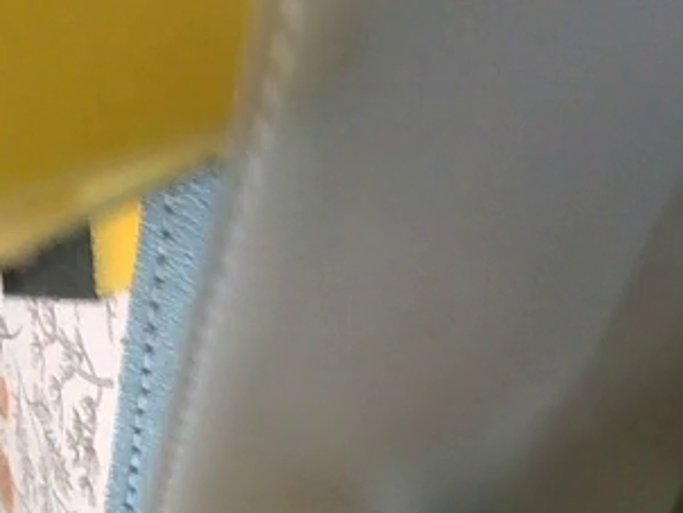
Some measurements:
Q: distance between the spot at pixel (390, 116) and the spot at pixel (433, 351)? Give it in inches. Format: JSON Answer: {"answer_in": 0.9}
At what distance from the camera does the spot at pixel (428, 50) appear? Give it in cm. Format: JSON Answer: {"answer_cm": 7.5}
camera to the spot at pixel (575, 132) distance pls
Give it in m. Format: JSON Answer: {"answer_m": 0.074}
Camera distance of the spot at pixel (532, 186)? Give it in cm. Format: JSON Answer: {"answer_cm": 7.6}
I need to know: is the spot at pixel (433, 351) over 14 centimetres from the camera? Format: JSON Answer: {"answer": false}
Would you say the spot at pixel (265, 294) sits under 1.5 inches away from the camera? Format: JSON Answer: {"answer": false}
